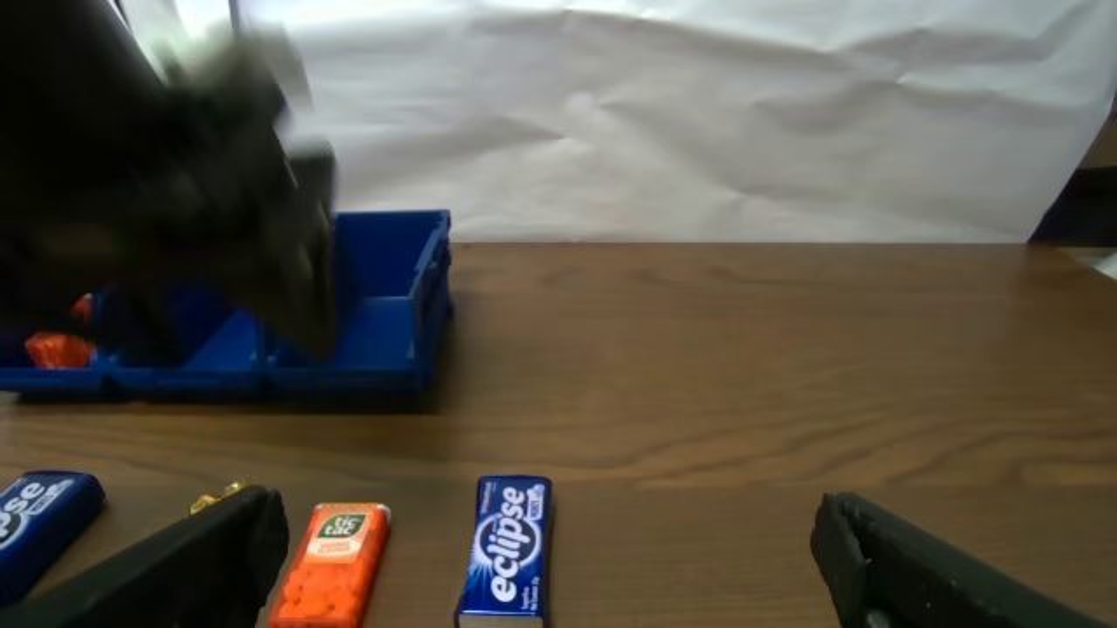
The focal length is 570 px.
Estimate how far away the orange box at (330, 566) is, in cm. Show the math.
Actual span ≈ 3.8 cm
Edges: (298, 556), (373, 580)
Span in the image = sqrt((373 - 298)^2 + (580 - 556)^2) = 79 px
Depth = focal length * actual span / span in the image = 570 * 3.8 / 79 = 27.4 cm
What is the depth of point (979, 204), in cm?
59.7
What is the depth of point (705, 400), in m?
0.388
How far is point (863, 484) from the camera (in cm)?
32.3
